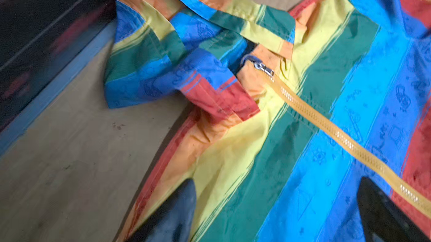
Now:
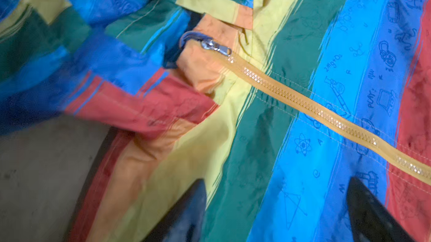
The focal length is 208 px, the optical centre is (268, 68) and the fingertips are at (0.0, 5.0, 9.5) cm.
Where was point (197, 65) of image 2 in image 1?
[250, 79]
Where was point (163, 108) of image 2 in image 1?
[228, 102]
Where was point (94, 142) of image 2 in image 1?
[173, 118]
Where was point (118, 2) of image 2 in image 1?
[201, 29]
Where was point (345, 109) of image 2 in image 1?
[359, 135]
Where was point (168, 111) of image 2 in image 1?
[230, 105]
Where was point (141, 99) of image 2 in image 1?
[218, 93]
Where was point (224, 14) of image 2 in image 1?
[272, 45]
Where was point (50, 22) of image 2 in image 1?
[160, 38]
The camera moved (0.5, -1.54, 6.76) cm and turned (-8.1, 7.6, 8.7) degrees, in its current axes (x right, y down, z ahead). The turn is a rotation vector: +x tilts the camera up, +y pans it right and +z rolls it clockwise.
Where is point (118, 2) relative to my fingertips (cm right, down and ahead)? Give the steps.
Match in image 1: (201, 29)
Lens distortion: small
Corrected for the turn = (201, 29) rotated by (8.1, -7.6, -8.7) degrees = (158, 8)
Disparity in x = 158 - 118 = 40 px
Pixels from centre = 158 - 268 = -110 px
Depth = (focal length * move right - pixels from centre * move ahead) / disparity = (208 * 0.5 - (-110) * 6.76) / 40 = (104 - (-743.6)) / 40 = 847.6 / 40 = 21.2 cm
Right of the camera: about -15.3 cm
Down from the camera: about -6.4 cm
From the fingertips = (right, down, depth) - fingertips = (-15.3, -6.4, 21.2) - (0.0, 5.0, 9.5) = (-15.3, -11.4, 11.7) cm
Would the fingertips close on that exact spot? no
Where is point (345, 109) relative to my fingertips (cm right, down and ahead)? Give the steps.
Match in image 1: (359, 135)
Lens distortion: small, but non-square pixels can throw off triangulation
Depth: about 22.8 cm
Right of the camera: about 8.5 cm
Down from the camera: about 4.3 cm
From the fingertips = (right, down, depth) - fingertips = (8.5, 4.3, 22.8) - (0.0, 5.0, 9.5) = (8.5, -0.7, 13.3) cm
Would the fingertips close on that exact spot? no
